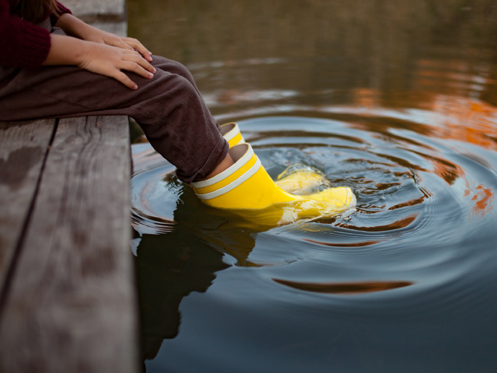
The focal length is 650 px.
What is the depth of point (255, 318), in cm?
71.2
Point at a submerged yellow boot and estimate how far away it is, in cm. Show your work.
Position in the image: (266, 194)
Edge pixels: (191, 183), (354, 206)
Size in pixels = sqrt((354 - 191)^2 + (206 - 183)^2) = 165 px
True size ≈ 22.0 cm
Depth = focal length * true size / size in pixels = 650 * 22.0 / 165 = 86.7 cm
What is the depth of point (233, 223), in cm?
88.1
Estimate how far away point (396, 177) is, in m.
1.038
